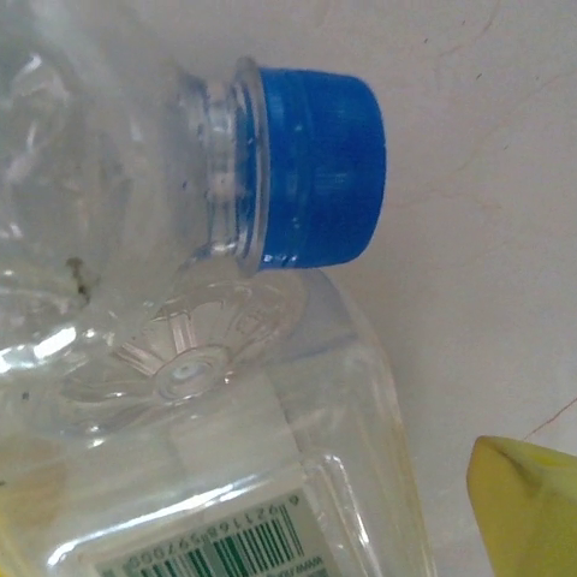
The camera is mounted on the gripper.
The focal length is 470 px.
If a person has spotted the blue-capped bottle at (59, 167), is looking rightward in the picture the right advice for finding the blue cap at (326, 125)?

Yes

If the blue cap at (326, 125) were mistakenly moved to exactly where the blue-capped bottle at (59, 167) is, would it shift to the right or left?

Left

